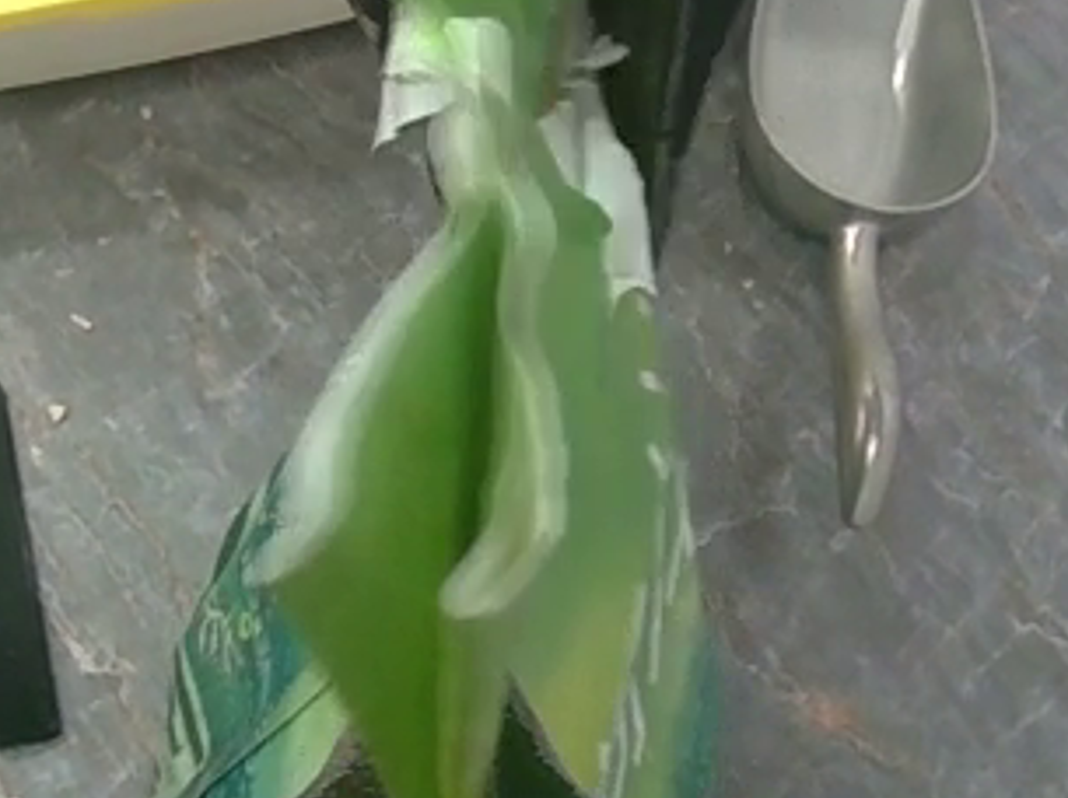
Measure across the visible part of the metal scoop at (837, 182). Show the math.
Real span ≈ 7.2 cm
Opposite edges: (744, 182), (978, 182)
Apparent span = 978 − 744 = 234 px
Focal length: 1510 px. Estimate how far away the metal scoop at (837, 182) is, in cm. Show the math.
Depth = focal length × real span ÷ apparent span = 1510 × 7.2 ÷ 234 = 46.5 cm
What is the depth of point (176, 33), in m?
0.428
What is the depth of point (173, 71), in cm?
45.8
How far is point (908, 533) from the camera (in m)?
0.465
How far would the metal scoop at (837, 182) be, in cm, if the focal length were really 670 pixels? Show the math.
Depth = focal length × real span ÷ apparent span = 670 × 7.2 ÷ 234 = 20.6 cm
